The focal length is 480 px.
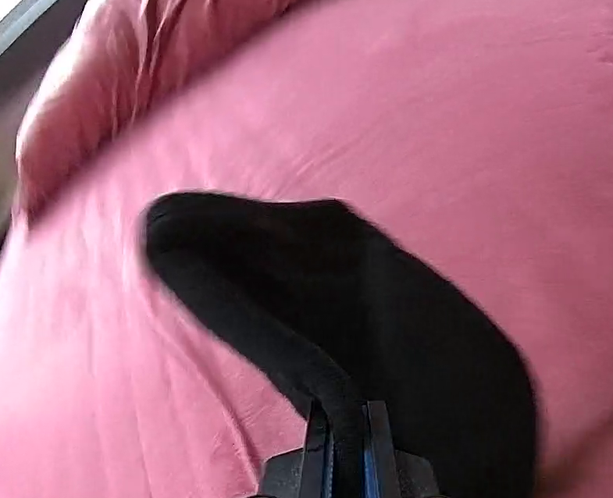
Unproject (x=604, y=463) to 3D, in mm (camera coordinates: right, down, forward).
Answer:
(153, 109, 195)

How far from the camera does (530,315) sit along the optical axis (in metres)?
0.27

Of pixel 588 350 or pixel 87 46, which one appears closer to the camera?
pixel 588 350

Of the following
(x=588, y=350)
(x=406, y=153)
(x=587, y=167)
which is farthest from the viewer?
(x=406, y=153)

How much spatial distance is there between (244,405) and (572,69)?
1.406 ft

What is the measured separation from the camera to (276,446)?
0.30 metres

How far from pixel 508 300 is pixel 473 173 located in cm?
12.9

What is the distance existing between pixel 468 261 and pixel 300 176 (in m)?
0.23

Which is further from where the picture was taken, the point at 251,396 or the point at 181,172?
the point at 181,172

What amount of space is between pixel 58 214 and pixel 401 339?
920mm

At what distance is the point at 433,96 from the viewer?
47.7cm

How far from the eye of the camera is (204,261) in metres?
0.14

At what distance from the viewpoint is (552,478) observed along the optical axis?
0.676ft

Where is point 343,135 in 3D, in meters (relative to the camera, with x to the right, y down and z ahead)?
(0.038, -0.122, 0.507)

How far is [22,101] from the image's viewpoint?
1448 millimetres

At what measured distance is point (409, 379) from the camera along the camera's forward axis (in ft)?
0.47

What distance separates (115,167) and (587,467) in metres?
0.86

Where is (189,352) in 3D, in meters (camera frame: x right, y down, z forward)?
(-0.104, 0.090, 0.410)

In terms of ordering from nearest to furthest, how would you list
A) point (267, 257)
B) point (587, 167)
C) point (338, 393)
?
point (338, 393) < point (267, 257) < point (587, 167)

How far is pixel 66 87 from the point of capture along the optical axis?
902 millimetres

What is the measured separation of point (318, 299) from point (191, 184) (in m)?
0.51

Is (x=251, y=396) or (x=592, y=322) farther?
(x=251, y=396)

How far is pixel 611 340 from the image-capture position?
23.4cm
